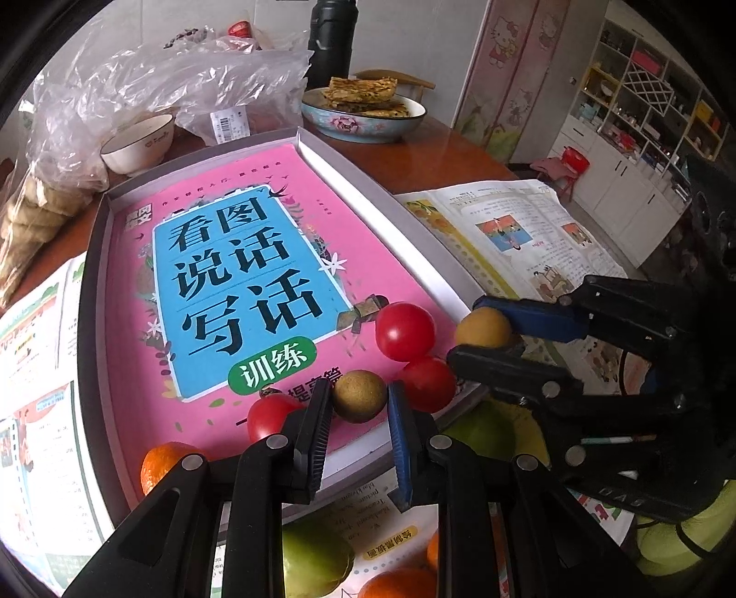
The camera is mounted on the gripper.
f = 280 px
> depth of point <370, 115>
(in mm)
297
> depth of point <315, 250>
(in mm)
194
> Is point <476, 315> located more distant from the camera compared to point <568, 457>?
Yes.
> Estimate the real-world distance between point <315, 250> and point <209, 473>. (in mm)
159
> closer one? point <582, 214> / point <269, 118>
point <269, 118>
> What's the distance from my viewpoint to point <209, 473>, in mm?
65
